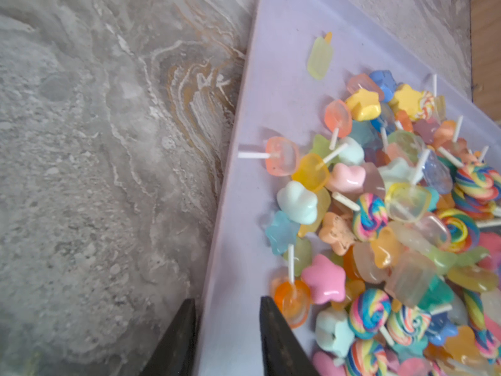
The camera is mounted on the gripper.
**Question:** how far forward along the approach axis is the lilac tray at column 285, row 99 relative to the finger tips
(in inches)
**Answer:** 3.2

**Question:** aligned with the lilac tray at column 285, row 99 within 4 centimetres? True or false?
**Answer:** False

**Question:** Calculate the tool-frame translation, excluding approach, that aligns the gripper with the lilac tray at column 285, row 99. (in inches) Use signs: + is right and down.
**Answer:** [1.4, -2.9]

